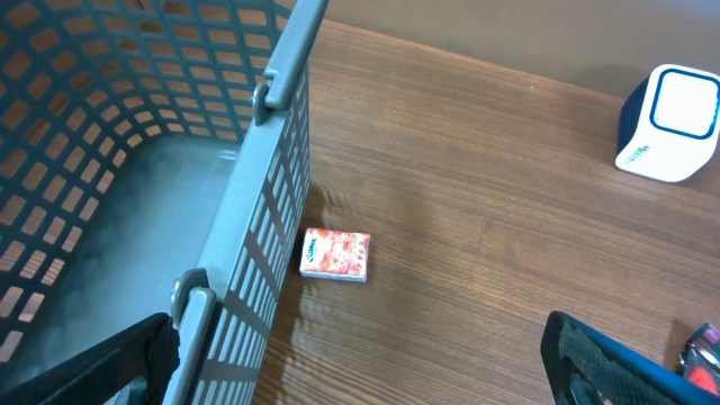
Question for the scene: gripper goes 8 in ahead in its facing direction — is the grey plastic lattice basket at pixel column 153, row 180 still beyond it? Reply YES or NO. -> YES.
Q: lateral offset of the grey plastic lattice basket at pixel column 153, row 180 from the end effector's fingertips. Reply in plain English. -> The side offset from the fingertips to the grey plastic lattice basket at pixel column 153, row 180 works out to 9.9 in left.
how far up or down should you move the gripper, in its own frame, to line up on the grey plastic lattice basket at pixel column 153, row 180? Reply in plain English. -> The up/down move of the end effector in its own frame that lines it up with the grey plastic lattice basket at pixel column 153, row 180 is 3.8 in down.
